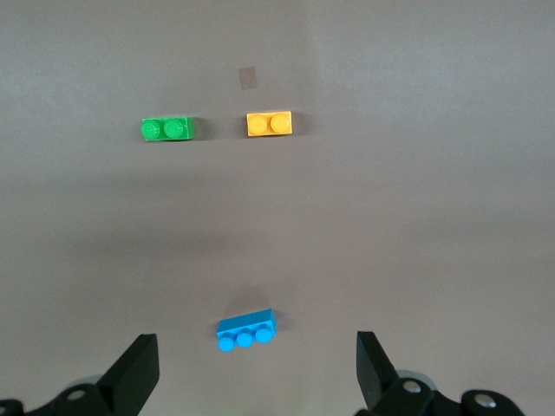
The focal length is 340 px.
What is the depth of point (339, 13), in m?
0.469
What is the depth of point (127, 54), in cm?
48.4
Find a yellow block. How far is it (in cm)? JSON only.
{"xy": [261, 123], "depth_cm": 45.9}
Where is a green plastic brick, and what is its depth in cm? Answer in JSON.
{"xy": [168, 127], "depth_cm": 46.2}
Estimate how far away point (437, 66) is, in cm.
48.6
